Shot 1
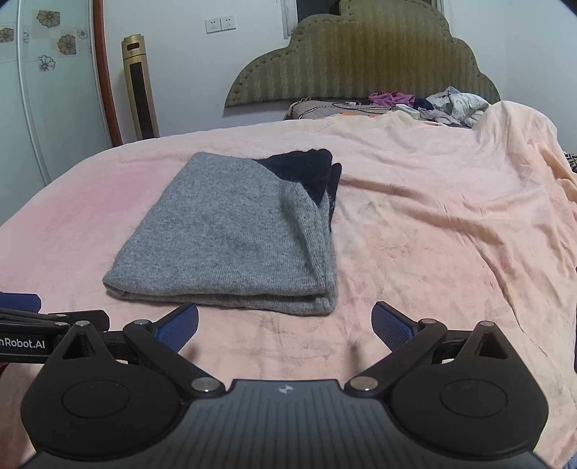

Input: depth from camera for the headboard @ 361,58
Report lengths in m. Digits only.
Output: 1.270
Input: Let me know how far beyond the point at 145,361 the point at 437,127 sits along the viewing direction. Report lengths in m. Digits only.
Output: 0.575
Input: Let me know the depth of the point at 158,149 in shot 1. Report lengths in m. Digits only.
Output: 0.614
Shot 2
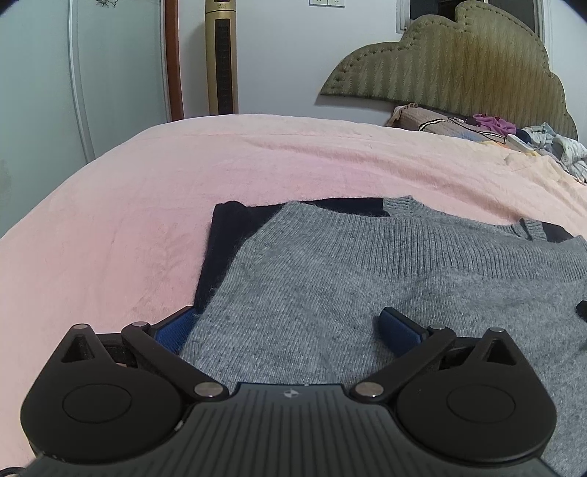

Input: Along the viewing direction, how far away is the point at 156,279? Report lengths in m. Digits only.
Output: 0.176
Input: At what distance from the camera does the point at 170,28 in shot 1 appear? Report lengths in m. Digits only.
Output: 1.079
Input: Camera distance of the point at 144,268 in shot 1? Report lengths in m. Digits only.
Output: 0.213
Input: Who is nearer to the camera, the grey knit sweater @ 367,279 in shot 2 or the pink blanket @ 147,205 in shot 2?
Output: grey knit sweater
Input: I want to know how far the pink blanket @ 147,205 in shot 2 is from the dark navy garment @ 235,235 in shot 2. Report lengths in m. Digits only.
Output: 0.132
